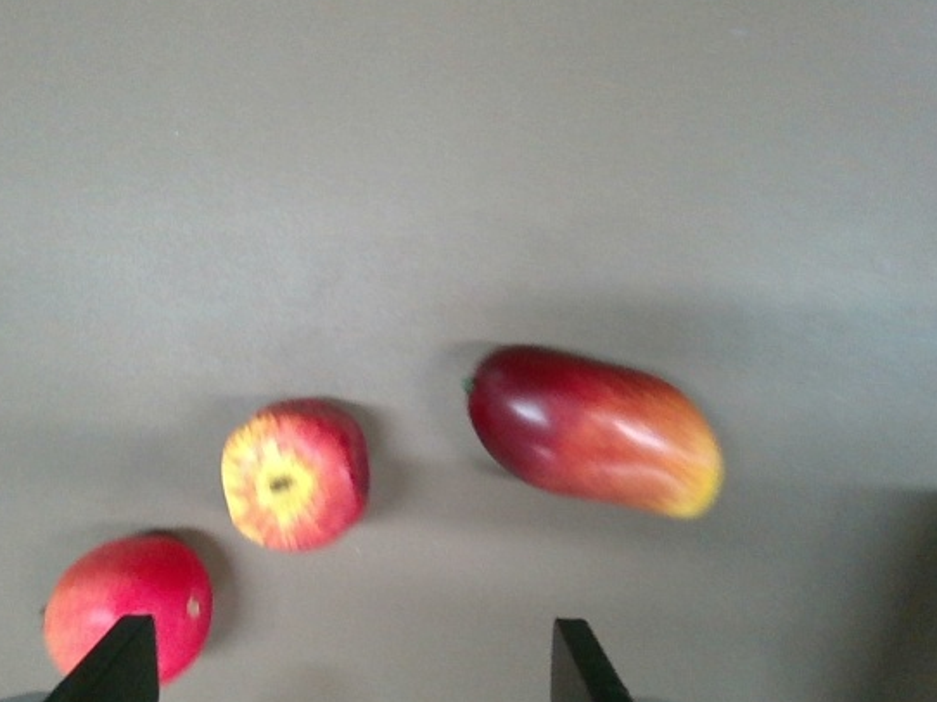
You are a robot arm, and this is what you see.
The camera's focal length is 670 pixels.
Prompt: How should I move, left or right, to get my gripper in line with the red-and-yellow apple at pixel x=146, y=573?
Response: The red-and-yellow apple at pixel x=146, y=573 is positioned to the gripper's left.

Prompt: Advance the TCP 200 mm along its approach direction: would it remain short of the red-and-yellow apple at pixel x=146, y=573? (yes/no)
Response: no

